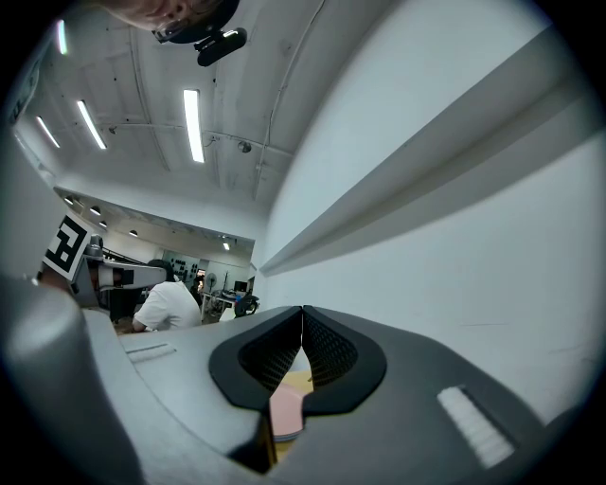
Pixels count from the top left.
the point at [369, 229] z distance from camera (centimetres): 56.1
closer: the point at [354, 259] or the point at [207, 121]: point at [354, 259]
the point at [422, 329] depth (from camera) (centimetres): 26.8
closest between the point at [297, 312] and the point at [214, 271]: point at [297, 312]
